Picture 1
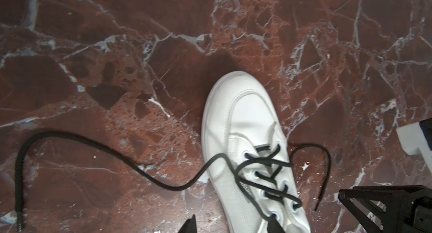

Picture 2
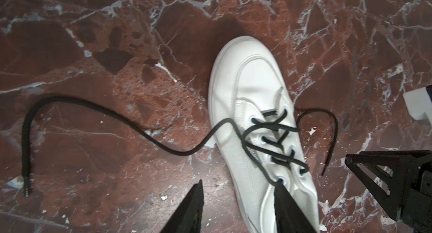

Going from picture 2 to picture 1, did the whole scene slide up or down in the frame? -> down
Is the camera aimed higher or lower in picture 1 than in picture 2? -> higher
